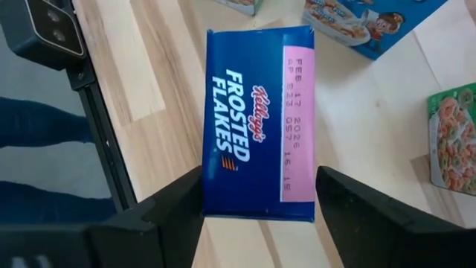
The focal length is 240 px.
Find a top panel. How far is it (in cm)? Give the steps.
Position in the image: (222, 201)
Edge pixels: (259, 30), (259, 219)
Apparent span = 219 - 30 = 189 px
Physical span ~ 6.6 cm
Depth = focal length * physical span / apparent span = 240 * 6.6 / 189 = 8.4 cm
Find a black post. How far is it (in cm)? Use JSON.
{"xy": [104, 134], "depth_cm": 22.8}
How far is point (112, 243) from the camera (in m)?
0.04
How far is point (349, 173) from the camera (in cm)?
19.9
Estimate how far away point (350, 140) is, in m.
0.20
